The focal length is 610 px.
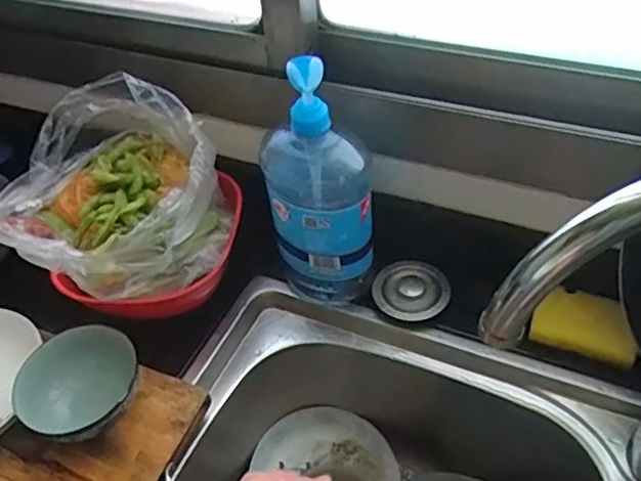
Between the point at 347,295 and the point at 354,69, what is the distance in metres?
0.262

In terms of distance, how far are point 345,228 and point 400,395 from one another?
0.282m

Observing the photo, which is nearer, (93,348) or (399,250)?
(93,348)

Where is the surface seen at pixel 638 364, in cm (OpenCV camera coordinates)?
(30.1, 11.8, 57.8)

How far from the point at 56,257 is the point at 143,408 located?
16.8 centimetres

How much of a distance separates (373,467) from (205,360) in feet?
0.840

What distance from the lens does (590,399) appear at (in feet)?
1.944

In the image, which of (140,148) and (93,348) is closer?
(93,348)

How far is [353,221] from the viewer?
0.606 metres

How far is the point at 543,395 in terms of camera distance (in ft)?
2.013

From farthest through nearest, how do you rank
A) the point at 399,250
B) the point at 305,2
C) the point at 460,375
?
the point at 399,250 → the point at 460,375 → the point at 305,2

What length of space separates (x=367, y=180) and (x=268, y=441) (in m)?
0.364

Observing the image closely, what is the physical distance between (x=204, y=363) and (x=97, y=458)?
14.0 cm

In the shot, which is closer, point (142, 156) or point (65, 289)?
point (65, 289)

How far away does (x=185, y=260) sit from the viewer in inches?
24.25

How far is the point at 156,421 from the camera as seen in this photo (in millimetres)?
584

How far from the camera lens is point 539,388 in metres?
0.616

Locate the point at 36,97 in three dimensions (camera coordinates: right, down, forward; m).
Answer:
(-0.409, -0.206, 0.878)

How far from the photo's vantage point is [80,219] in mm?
656

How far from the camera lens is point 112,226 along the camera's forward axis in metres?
0.636

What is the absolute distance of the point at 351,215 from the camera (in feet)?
1.972

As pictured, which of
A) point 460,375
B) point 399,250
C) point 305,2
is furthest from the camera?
point 399,250

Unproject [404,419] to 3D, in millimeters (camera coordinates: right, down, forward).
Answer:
(107, 227, 774)
